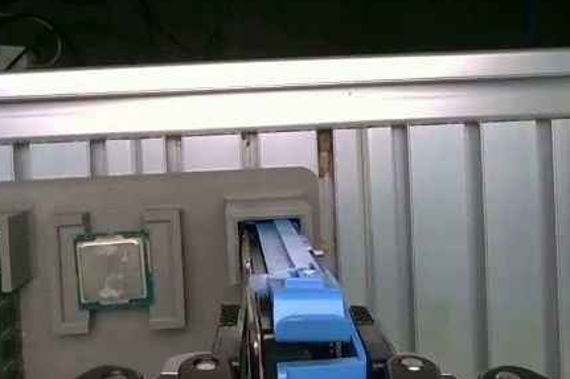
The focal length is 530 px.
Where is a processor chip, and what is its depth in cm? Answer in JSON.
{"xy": [114, 274], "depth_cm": 25.3}
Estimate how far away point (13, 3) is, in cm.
108.6
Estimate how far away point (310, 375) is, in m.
0.114
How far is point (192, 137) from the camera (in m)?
0.275
